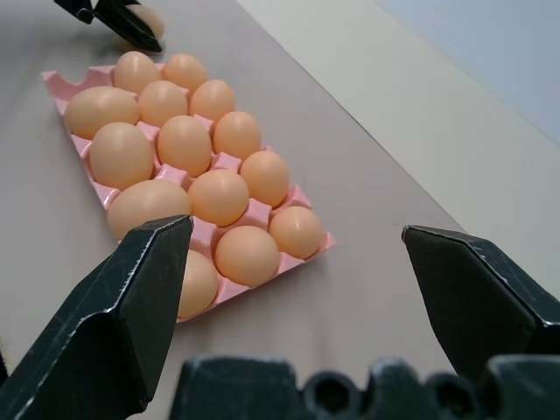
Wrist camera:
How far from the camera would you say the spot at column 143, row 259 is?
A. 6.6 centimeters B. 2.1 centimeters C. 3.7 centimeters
A
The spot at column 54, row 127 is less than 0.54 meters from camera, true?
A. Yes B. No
A
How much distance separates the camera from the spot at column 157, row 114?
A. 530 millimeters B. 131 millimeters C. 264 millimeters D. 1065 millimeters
C
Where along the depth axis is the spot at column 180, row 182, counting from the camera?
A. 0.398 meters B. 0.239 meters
B
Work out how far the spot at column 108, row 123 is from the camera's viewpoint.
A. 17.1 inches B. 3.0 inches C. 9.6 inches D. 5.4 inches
C
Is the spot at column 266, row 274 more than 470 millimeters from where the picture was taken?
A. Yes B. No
B
